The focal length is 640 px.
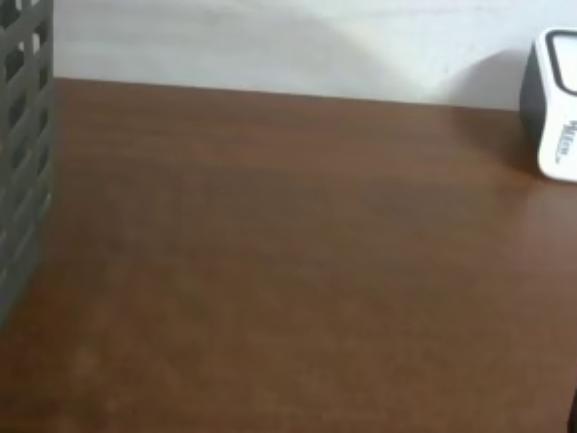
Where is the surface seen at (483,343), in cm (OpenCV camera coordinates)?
(10.4, 6.8, 35.4)

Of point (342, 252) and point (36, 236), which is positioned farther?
point (342, 252)

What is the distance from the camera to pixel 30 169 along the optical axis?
31.1 centimetres

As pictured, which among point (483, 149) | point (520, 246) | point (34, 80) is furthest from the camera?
point (483, 149)

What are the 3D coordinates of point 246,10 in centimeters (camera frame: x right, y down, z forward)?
(-4.0, -19.1, 58.6)

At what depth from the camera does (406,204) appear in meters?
0.47

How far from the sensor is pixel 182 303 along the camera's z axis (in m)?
0.36

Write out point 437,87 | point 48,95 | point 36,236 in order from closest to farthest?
point 48,95 → point 36,236 → point 437,87

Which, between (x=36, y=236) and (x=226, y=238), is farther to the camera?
(x=226, y=238)

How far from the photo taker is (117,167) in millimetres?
482

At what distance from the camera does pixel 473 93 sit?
0.62 meters

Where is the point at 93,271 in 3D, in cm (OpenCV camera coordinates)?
(-11.6, 3.2, 37.8)

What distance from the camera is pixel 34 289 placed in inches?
14.30

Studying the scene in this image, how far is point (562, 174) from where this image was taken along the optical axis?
50.4 cm

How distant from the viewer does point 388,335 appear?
1.162 ft

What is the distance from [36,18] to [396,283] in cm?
24.6

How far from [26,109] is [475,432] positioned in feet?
0.84

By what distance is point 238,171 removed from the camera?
48.8 cm

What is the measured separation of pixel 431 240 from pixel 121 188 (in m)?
0.22

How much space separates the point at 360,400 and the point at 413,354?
0.146ft

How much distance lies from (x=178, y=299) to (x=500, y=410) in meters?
0.18

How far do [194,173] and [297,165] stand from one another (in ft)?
0.26

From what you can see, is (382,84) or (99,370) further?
(382,84)
